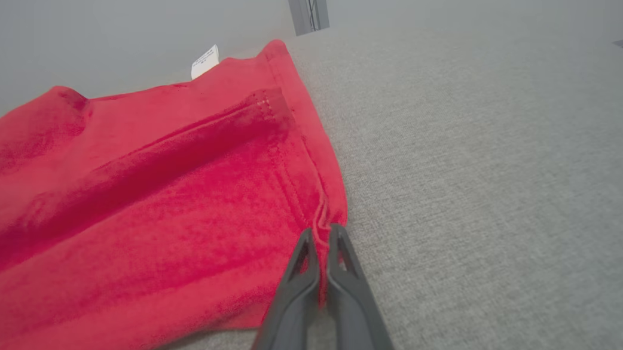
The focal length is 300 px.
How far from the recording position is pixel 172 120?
193 mm

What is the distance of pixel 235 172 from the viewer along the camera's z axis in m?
0.15

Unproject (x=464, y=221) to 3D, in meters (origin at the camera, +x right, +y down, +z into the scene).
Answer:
(0.063, 0.019, 0.118)

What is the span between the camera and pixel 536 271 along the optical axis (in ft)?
0.33

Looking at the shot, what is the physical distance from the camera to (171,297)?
10.5 centimetres

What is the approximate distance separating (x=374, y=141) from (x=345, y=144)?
0.02 metres

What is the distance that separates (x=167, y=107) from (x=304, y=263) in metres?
0.18

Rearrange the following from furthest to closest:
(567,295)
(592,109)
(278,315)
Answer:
1. (592,109)
2. (567,295)
3. (278,315)

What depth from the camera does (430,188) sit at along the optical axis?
0.13 m

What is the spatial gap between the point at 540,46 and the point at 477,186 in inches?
6.03

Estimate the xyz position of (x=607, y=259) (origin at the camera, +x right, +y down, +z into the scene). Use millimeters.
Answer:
(108, 31, 99)

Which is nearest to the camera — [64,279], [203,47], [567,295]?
[567,295]

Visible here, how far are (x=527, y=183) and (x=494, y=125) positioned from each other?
0.04 metres

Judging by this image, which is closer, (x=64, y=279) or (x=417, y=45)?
(x=64, y=279)

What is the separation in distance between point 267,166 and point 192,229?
4.4cm

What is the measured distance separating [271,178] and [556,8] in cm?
87.0

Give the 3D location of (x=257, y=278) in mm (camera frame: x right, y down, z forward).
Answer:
(-19, 37, 103)

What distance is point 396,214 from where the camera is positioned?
0.412 ft

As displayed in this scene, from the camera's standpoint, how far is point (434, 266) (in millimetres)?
108

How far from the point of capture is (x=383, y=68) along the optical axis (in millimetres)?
214

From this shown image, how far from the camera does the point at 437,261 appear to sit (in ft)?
0.36

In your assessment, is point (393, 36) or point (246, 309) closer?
point (246, 309)

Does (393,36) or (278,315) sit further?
(393,36)
